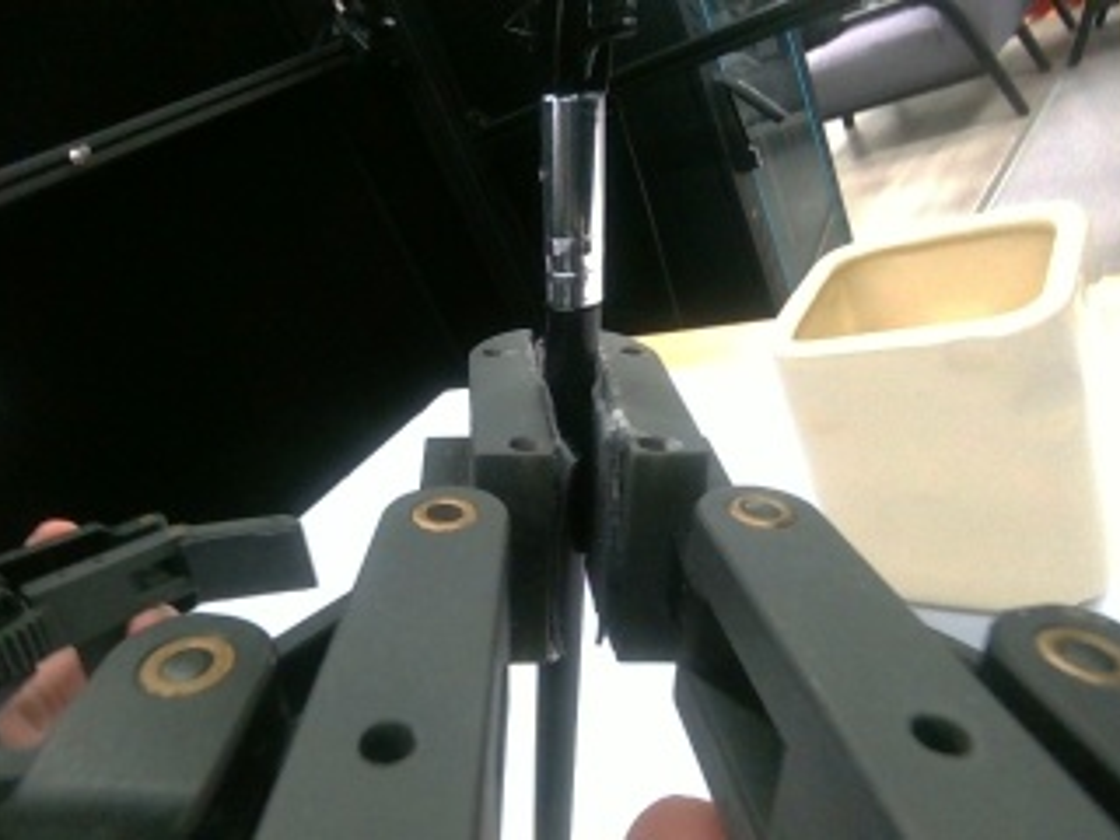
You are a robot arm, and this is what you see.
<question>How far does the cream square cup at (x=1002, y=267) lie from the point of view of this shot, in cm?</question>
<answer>About 25.1 cm from the camera.</answer>
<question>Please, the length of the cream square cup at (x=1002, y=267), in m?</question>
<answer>About 0.126 m, I think.</answer>
